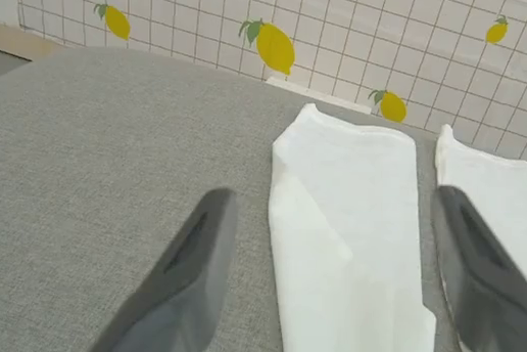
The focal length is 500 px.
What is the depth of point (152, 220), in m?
0.296
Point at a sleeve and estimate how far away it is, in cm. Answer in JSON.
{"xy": [347, 267], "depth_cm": 29.1}
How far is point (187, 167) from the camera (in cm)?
34.6
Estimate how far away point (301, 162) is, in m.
0.375
